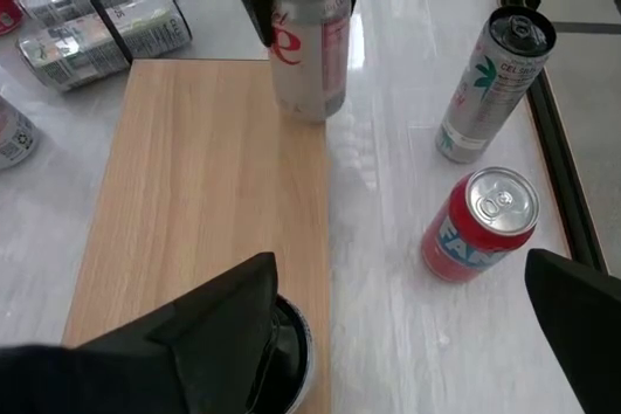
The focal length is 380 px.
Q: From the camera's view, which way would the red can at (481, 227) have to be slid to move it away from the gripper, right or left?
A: Right
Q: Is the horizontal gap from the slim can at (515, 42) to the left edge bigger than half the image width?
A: Yes
